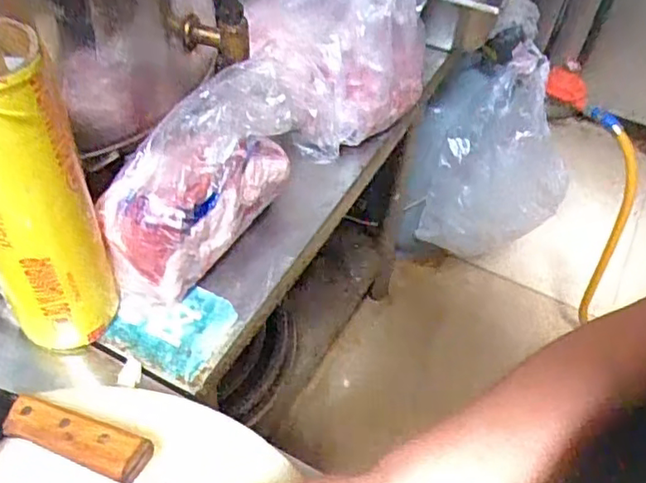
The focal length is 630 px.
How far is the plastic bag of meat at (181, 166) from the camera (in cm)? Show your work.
Edge pixels: (286, 88), (116, 277)
Real size: about 23.5 cm
Size in the image = sqrt((286 - 116)^2 + (277 - 88)^2) = 254 px
Depth = focal length * real size / size in the image = 630 * 23.5 / 254 = 58.3 cm
